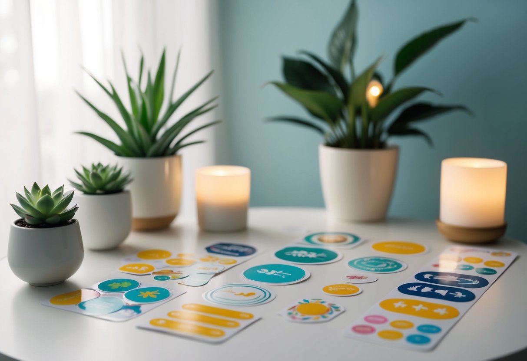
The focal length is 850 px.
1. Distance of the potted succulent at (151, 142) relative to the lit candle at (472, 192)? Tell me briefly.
Roughly 44.9 centimeters.
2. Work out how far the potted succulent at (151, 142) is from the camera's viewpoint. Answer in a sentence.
Its depth is about 120.4 centimeters.
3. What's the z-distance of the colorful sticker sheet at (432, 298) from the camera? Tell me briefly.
Roughly 95.0 centimeters from the viewpoint.
